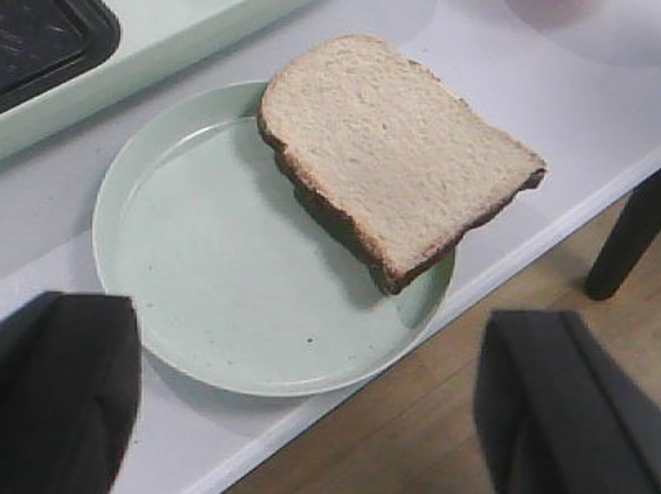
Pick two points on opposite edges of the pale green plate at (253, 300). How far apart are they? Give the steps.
Real span ≈ 17.4 cm
Opposite edges: (127, 144), (376, 373)
Apparent span = sqrt((376 - 127)^2 + (373 - 144)^2) = 338 px
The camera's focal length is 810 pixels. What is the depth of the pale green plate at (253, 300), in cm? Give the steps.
Depth = focal length * real span / apparent span = 810 * 17.4 / 338 = 41.7 cm
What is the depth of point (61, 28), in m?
0.423
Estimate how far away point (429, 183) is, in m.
0.414
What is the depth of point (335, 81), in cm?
44.4
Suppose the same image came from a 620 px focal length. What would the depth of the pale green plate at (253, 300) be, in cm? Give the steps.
Depth = focal length * real span / apparent span = 620 * 17.4 / 338 = 31.9 cm
